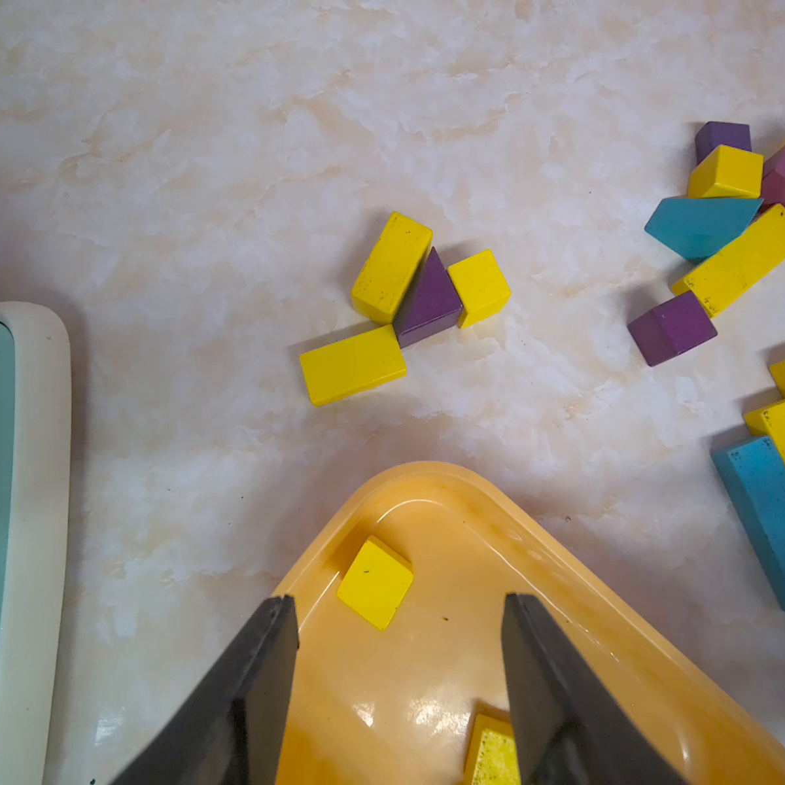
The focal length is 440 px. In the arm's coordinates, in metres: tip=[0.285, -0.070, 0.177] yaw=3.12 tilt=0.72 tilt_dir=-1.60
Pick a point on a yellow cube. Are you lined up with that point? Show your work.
Yellow cube: pixel (374, 584)
Going straight down, the gripper lands at: (394, 549)
Offset right in the image ~ -0.011 m
Offset up in the image ~ -0.014 m
Image right, in the arm's axes = (cos(yaw), sin(yaw)) = (cos(3.12), sin(3.12)) = (-1.000, 0.022)
Image up, in the arm's axes = (-sin(yaw), cos(yaw)) = (-0.022, -1.000)
Move = offset right * image right + offset up * image up = -0.011 * (-1.000, 0.022) + (-0.014) * (-0.022, -1.000) = (0.011, 0.014) m
Goal = tip + move = (0.285, -0.070) + (0.011, 0.014) = (0.296, -0.056) m
Distance to move = sqrt(0.011**2 + 0.014**2) = 0.018 m
Lined up (within 0.02 m)? 0.018 < 0.02, so yes
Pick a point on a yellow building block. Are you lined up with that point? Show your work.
Yellow building block: pixel (784, 420)
Going straight down, the gripper lands at: (394, 549)
Offset right in the image ~ 0.233 m
Offset up in the image ~ 0.065 m
Image right, in the arm's axes = (cos(yaw), sin(yaw)) = (cos(3.12), sin(3.12)) = (-1.000, 0.022)
Image up, in the arm's axes = (-sin(yaw), cos(yaw)) = (-0.022, -1.000)
Move = offset right * image right + offset up * image up = 0.233 * (-1.000, 0.022) + 0.065 * (-0.022, -1.000) = (-0.234, -0.060) m
Goal = tip + move = (0.285, -0.070) + (-0.234, -0.060) = (0.051, -0.130) m
Distance to move = sqrt((-0.234)**2 + (-0.060)**2) = 0.242 m
Lined up (within 0.02 m)? 0.242 >= 0.02, so no
